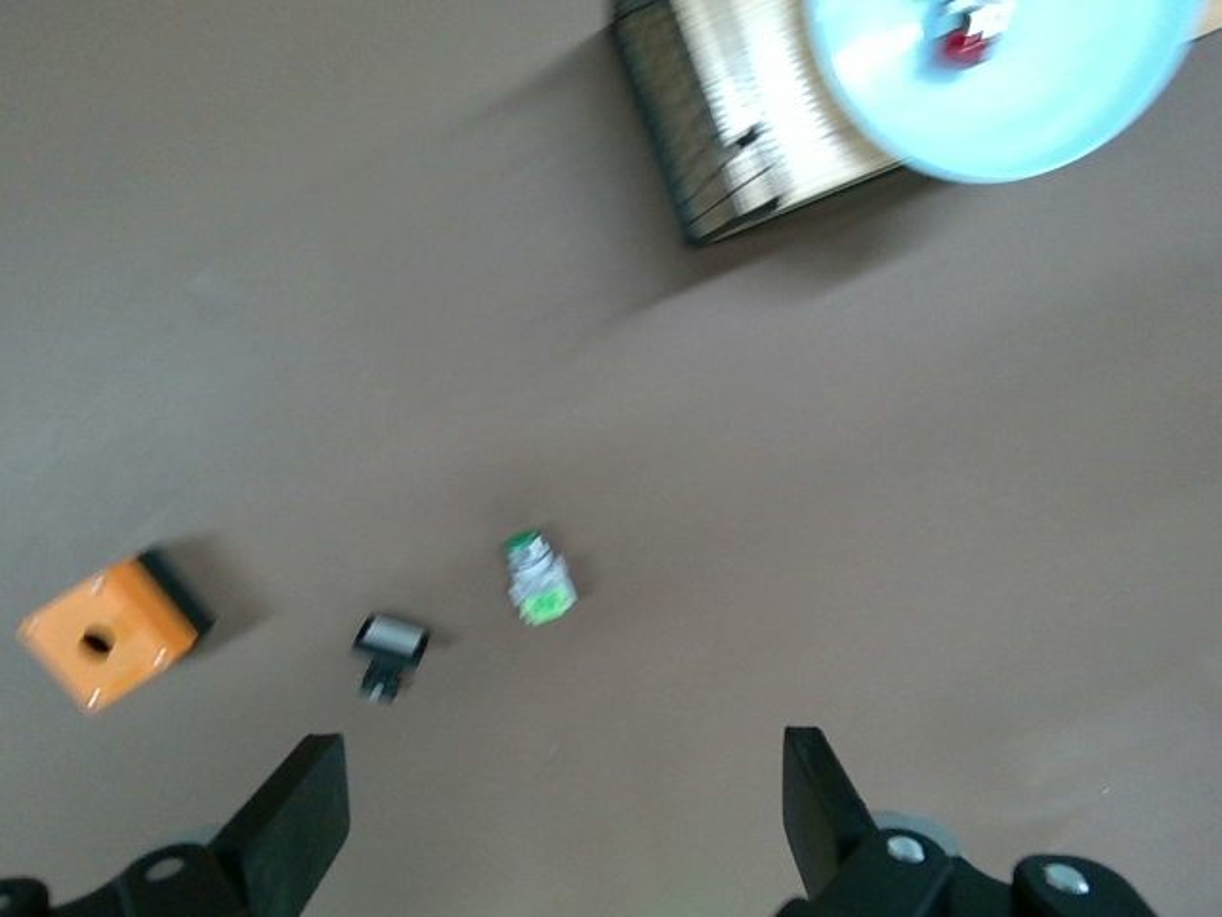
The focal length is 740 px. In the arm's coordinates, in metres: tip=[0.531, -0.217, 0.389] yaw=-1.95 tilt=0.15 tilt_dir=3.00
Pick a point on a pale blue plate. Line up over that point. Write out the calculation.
Pale blue plate: at (1075, 67)
Spot straight below the gripper: (583, 427)
Gap right in the image ≈ 0.249 m
Gap up in the image ≈ 0.200 m
Image right, in the arm's axes = (cos(yaw), sin(yaw)) = (cos(-1.95), sin(-1.95)) = (-0.370, -0.929)
Image up, in the arm's axes = (-sin(yaw), cos(yaw)) = (0.929, -0.370)
Move = gap right × image right + gap up × image up = 0.249 × (-0.370, -0.929) + 0.200 × (0.929, -0.370) = (0.094, -0.305) m
Target = tip + move = (0.531, -0.217) + (0.094, -0.305) = (0.625, -0.522) m
Length of the move = √(0.094² + (-0.305)²) = 0.319 m
Lined up before moving (within 0.02 m)? 0.319 ≥ 0.02, so no
